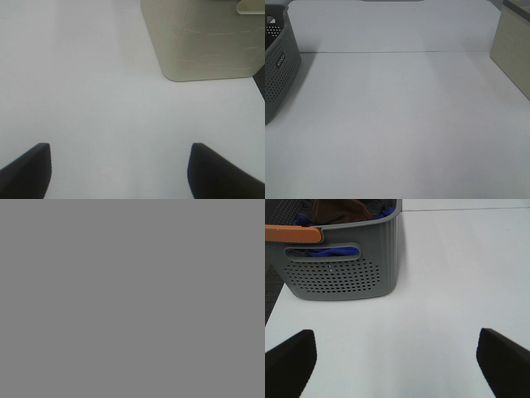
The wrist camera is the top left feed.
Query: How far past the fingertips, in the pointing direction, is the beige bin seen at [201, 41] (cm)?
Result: 27.2 cm.
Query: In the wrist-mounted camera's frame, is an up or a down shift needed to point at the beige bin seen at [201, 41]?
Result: Nudge it up.
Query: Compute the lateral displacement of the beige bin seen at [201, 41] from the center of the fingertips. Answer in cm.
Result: Roughly 13.7 cm to the right.
